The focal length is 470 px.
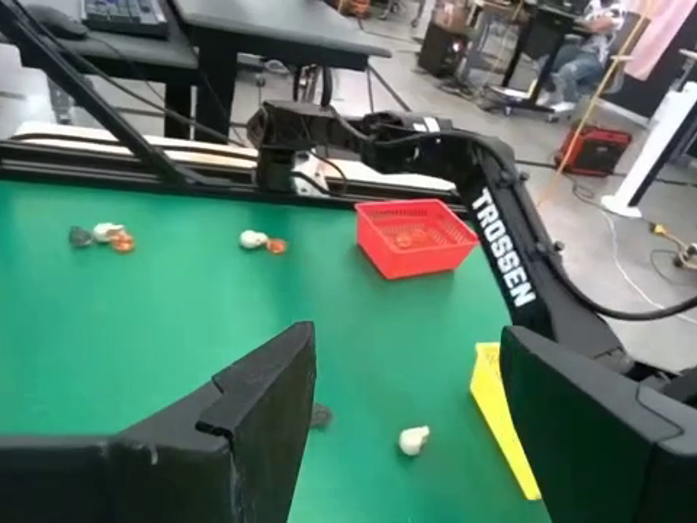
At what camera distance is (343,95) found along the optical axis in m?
3.685

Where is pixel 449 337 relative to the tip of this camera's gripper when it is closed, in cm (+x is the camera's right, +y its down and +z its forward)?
(10.8, 7.3, 45.8)

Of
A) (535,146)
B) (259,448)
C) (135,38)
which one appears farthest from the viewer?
(535,146)

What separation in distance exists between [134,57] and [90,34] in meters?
0.099

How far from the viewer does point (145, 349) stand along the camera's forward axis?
451 mm

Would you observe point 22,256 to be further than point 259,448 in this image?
Yes

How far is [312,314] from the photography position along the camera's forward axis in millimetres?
541

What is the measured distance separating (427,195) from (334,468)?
54.8 centimetres

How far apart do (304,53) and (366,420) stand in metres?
0.840

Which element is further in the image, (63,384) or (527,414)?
(63,384)

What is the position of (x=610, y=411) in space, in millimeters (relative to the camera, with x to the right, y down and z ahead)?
(36, 21, 63)

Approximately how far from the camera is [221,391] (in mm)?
73

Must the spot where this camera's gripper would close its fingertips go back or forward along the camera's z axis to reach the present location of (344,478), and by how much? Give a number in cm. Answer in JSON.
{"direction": "forward", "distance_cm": 27.9}

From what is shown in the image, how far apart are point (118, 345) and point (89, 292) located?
3.16 inches

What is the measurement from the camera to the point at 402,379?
494mm

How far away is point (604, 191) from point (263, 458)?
4082mm

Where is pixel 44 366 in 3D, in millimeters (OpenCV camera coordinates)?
(-262, 91, 414)

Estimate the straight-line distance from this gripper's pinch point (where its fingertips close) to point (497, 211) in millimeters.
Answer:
281

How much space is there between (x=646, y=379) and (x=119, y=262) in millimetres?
519

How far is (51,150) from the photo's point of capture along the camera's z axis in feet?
2.119

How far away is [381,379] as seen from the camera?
487 millimetres

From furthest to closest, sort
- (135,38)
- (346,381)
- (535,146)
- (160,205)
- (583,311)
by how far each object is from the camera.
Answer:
(535,146), (135,38), (160,205), (346,381), (583,311)

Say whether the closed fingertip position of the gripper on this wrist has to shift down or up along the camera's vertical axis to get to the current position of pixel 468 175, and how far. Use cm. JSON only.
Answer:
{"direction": "up", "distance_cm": 9.1}

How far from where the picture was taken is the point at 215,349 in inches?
18.48

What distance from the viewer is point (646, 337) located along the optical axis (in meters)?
2.165

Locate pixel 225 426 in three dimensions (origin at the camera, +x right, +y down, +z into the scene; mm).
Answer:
(-16, 22, 62)
